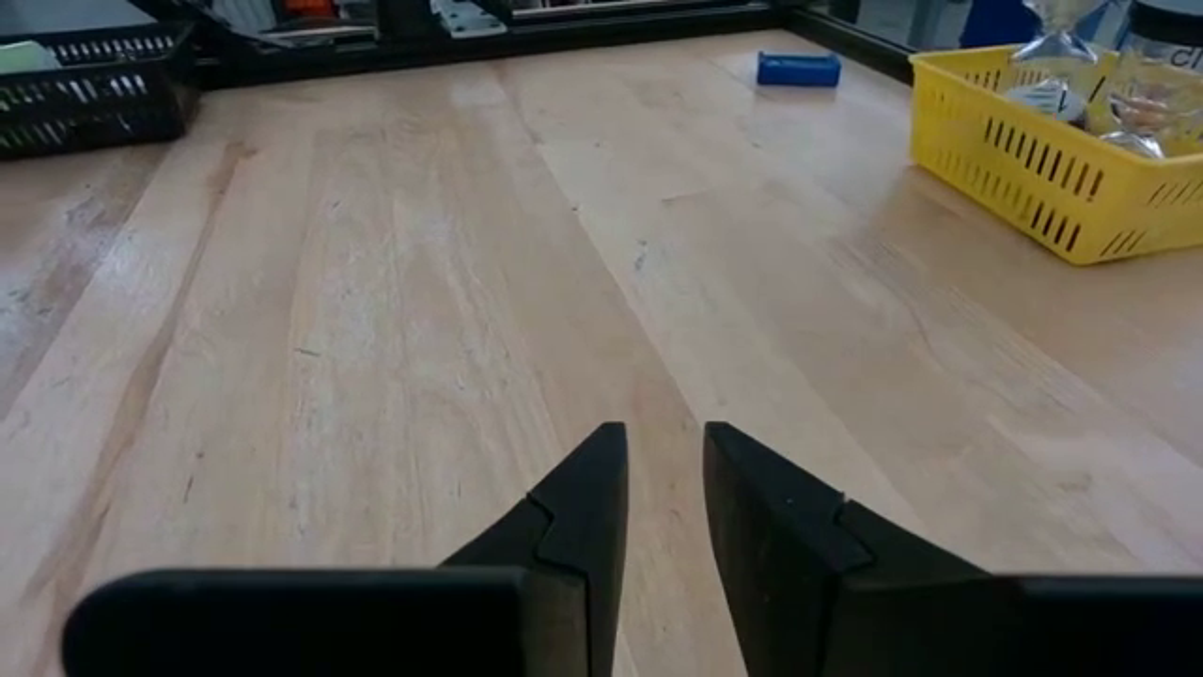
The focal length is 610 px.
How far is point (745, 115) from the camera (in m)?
0.43
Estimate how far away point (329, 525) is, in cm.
18.3
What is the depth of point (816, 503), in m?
0.07
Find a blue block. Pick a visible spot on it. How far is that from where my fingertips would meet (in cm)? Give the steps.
Where the fingertips would meet: at (666, 441), depth ≈ 10.9 cm
Blue block: at (799, 70), depth ≈ 46.6 cm
Ahead = object depth − fingertip depth = 46.6 − 10.9 = 35.7 cm
Right of the fingertips ≈ 13.7 cm
Down from the fingertips ≈ -22.4 cm
Straight-line distance = √(ahead² + right² + down²) = √(35.7² + 13.7² + (-22.4)²) = 44.3 cm
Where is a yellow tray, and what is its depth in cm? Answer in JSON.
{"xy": [1053, 158], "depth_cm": 26.6}
